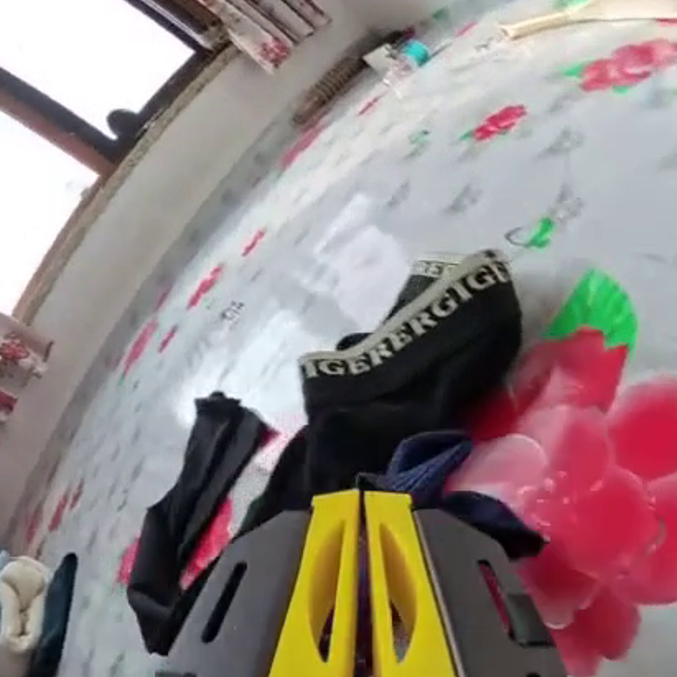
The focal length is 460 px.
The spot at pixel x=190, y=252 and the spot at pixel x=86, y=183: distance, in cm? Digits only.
72.0
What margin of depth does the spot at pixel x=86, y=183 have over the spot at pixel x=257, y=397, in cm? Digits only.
134.6
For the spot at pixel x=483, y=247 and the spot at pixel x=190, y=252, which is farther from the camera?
spot at pixel x=190, y=252
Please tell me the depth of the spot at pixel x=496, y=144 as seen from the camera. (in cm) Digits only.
65.0
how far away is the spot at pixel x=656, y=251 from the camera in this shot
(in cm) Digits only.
33.8
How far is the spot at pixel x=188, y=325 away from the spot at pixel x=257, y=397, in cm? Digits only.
64.7
